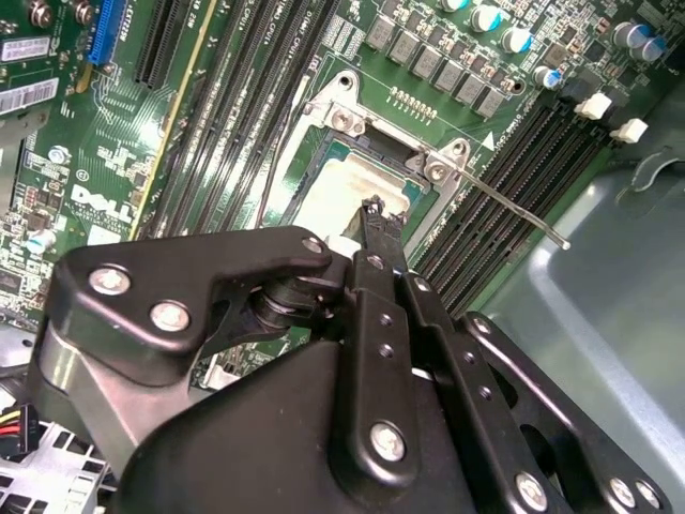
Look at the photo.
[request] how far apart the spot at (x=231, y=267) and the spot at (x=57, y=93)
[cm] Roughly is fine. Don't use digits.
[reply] ten centimetres
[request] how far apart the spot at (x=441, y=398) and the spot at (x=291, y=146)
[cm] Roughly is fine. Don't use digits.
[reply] twelve centimetres
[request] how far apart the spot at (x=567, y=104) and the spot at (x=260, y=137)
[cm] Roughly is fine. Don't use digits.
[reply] twelve centimetres
